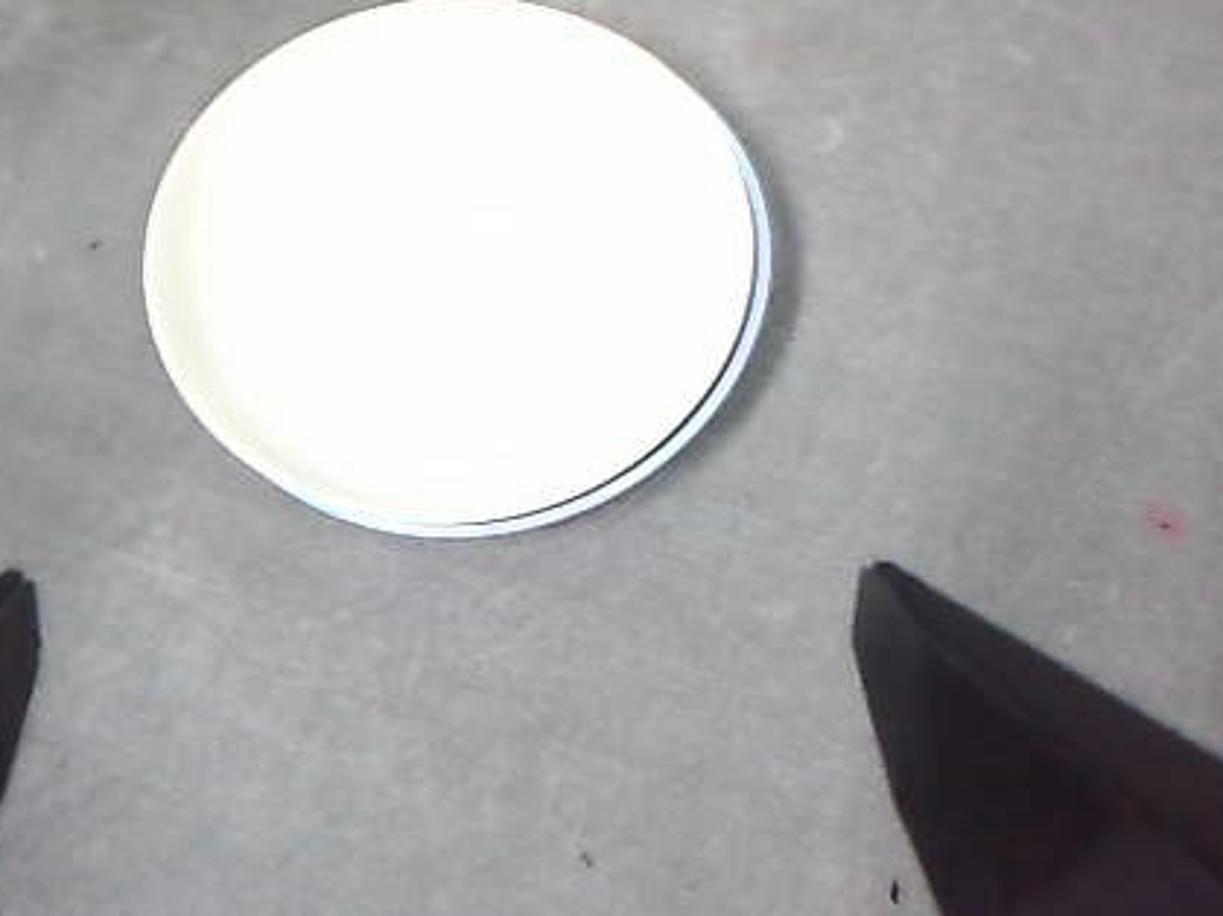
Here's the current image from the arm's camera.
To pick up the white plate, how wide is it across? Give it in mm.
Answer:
200mm
